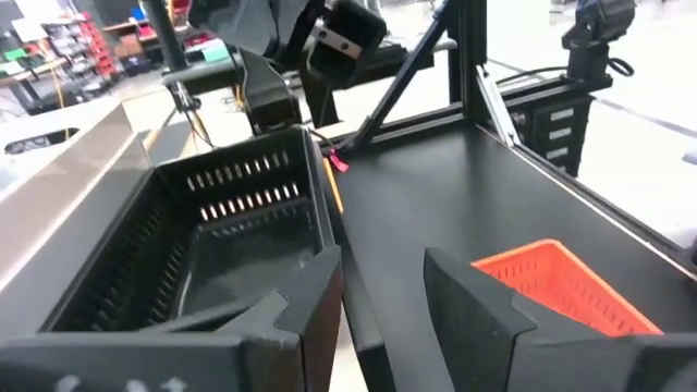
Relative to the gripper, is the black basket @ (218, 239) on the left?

yes

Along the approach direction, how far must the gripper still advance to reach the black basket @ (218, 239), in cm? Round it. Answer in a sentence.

The along-axis distance from the fingertips to the black basket @ (218, 239) works out to 14 cm.

